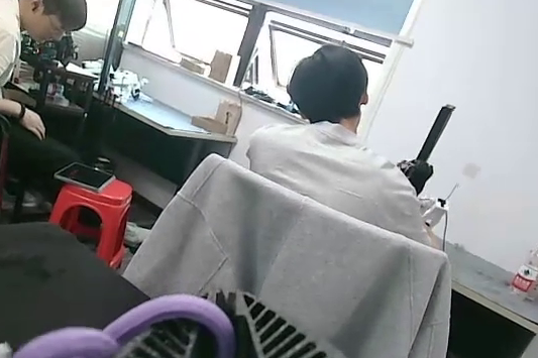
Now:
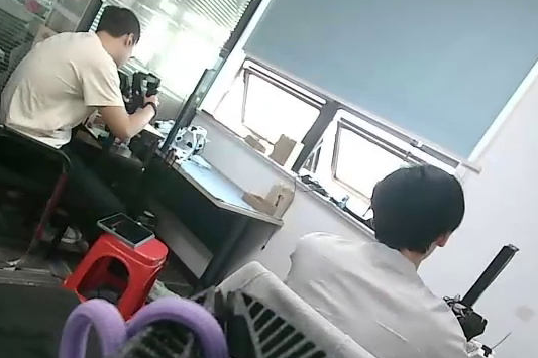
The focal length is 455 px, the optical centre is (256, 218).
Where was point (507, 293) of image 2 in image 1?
[453, 154]
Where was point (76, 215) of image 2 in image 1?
[30, 177]
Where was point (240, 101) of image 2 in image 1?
[166, 25]
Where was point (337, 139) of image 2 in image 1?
[272, 43]
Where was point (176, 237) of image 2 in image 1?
[137, 178]
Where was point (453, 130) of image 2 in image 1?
[381, 9]
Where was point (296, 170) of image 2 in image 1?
[238, 84]
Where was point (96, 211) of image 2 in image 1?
[49, 165]
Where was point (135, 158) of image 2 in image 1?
[74, 105]
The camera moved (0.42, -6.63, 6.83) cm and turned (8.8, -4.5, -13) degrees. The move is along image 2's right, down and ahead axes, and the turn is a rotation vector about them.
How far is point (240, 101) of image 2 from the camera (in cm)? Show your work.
In image 1: (166, 25)
Lens distortion: small
With the camera's turn undone = (166, 25) rotated by (-8.8, 4.5, 13) degrees = (241, 94)
Parallax in y = 94 - 101 = -7 px, too small to triangulate
Depth by eye ≈ 310.2 cm
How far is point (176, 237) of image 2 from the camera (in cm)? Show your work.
In image 1: (137, 178)
Lens distortion: small
With the camera's turn undone = (137, 178) rotated by (-8.8, 4.5, 13) degrees = (179, 226)
Parallax in y = 226 - 237 = -11 px
Pixels from centre = 226 - 218 = 8 px
Depth = (focal length × move down - pixels from centre × move ahead) / parallax = (455 × (-6.63) - 8 × 6.83) / (-11) = (-3016.65 - 54.64) / (-11) = -3071.29 / (-11) = 279.2 cm
